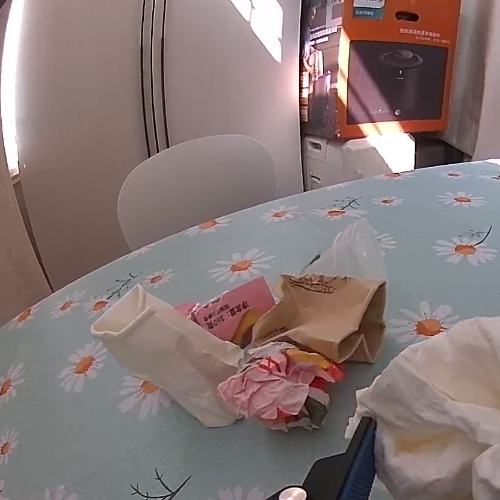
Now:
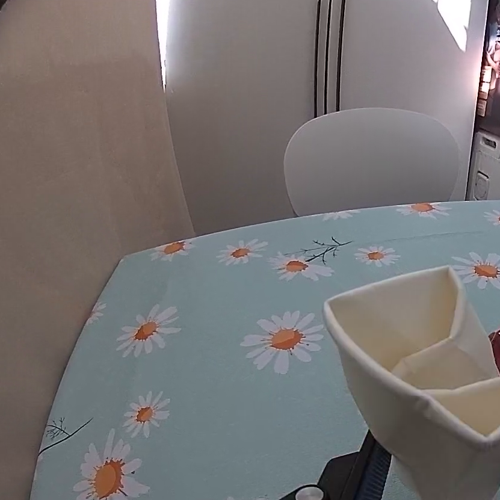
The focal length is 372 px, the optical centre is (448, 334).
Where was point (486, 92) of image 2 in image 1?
[306, 98]
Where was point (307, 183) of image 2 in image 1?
[140, 228]
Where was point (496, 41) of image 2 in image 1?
[310, 46]
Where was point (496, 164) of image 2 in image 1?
[324, 165]
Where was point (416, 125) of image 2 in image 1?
[228, 147]
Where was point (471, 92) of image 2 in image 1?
[291, 101]
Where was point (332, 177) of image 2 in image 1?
[160, 216]
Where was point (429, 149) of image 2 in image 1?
[244, 167]
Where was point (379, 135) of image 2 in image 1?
[196, 165]
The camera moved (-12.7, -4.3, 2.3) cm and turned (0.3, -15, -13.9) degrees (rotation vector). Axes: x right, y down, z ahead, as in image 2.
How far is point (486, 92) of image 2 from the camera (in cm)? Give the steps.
Same point in image 1: (306, 98)
Lens distortion: too large to triangulate
Estimated depth ≈ 102.1 cm
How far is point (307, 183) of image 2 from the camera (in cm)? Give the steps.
Same point in image 1: (140, 228)
Lens distortion: too large to triangulate
Estimated depth ≈ 68.7 cm
